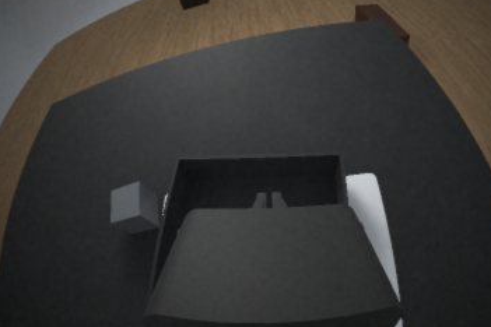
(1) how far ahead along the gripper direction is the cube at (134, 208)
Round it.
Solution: About 9 cm.
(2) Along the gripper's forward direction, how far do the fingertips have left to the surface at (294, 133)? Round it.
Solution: About 21 cm.
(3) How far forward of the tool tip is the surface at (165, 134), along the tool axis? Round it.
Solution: About 26 cm.
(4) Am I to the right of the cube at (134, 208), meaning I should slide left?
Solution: Yes.
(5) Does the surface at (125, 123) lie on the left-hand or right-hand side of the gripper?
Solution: Left.
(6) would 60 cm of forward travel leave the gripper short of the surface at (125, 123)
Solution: No.
